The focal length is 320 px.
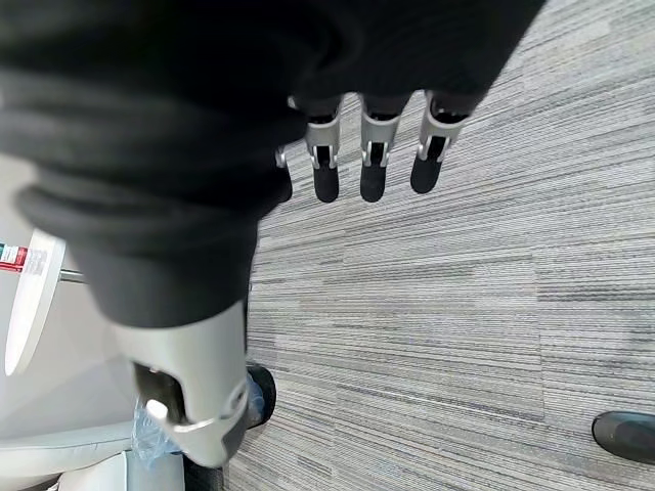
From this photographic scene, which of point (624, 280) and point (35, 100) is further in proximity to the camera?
point (624, 280)

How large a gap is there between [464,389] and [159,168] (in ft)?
2.343

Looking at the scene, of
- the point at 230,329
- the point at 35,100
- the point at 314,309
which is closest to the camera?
the point at 35,100

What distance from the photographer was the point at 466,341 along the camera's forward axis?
639mm

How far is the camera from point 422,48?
0.189ft

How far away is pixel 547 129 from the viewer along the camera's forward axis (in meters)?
0.599

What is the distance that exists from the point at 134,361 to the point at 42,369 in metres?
1.547

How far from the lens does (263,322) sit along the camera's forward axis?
1047 mm

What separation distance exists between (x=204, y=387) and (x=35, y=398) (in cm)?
156.4

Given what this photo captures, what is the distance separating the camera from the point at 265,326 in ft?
3.407

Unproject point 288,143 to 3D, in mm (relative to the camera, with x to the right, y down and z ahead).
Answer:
(-5, -23, 63)

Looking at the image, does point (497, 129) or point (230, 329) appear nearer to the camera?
point (230, 329)

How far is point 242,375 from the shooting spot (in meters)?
0.079

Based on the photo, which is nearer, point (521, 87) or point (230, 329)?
point (230, 329)

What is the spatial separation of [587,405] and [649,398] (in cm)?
7.8

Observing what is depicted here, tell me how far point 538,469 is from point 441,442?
0.162m

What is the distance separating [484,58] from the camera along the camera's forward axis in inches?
2.60

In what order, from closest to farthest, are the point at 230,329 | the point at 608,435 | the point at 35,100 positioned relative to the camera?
the point at 35,100, the point at 230,329, the point at 608,435

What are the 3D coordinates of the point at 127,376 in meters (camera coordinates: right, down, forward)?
(-0.817, 0.511, 1.411)

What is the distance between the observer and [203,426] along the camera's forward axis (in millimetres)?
78

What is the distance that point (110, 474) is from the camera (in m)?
0.831

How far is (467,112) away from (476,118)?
27.55 inches

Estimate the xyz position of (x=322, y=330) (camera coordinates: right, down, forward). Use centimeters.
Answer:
(2.5, 19.3, 87.9)
